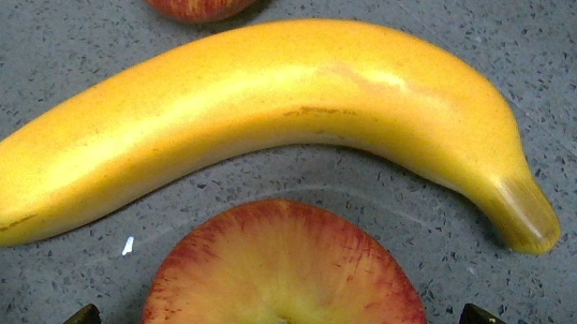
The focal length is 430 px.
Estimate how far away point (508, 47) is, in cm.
17.4
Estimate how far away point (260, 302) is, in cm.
8.5
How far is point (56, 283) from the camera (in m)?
0.150
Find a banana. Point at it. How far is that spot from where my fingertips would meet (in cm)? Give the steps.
Where the fingertips would meet: pixel (270, 311), depth: about 10.2 cm
Banana: pixel (366, 86), depth: about 12.7 cm
Ahead = object depth - fingertip depth = 12.7 - 10.2 = 2.5 cm
Right of the fingertips: about 3.1 cm
Down from the fingertips: about -6.1 cm
Distance = sqrt(ahead^2 + right^2 + down^2) = sqrt(2.5^2 + 3.1^2 + (-6.1)^2) = 7.3 cm
